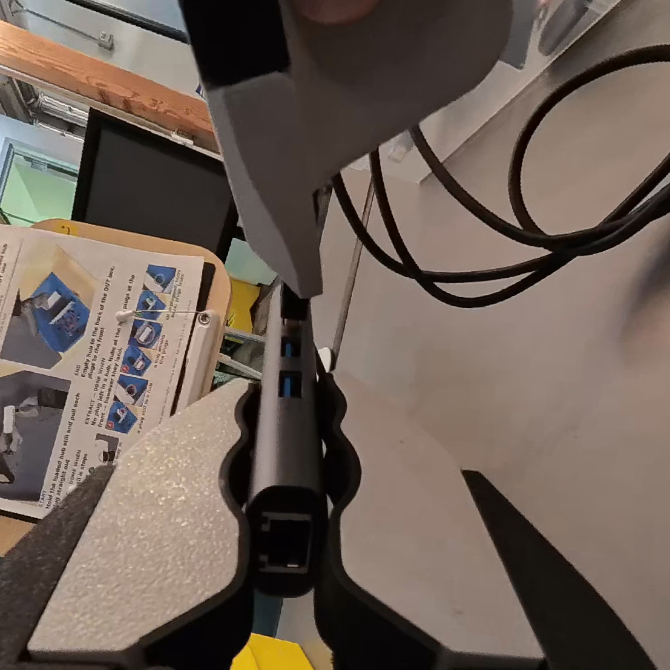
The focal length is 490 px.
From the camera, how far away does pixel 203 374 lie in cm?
45.7

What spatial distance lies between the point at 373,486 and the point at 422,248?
0.333m

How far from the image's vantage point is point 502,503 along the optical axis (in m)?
0.086

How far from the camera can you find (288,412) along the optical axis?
4.04 inches

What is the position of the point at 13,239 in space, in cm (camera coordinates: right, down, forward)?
(-33.4, -9.5, 49.8)

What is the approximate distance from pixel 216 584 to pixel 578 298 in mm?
217

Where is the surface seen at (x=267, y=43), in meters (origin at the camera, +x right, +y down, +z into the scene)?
(-0.012, -0.046, 0.088)

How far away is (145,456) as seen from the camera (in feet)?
0.298

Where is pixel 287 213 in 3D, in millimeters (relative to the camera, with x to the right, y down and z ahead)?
(-11, -25, 109)

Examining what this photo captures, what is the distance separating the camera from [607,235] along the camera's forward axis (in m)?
0.199

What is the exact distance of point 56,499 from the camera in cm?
42.6

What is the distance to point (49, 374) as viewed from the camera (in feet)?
1.505

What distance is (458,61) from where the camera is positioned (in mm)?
106

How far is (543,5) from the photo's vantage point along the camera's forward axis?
291 mm
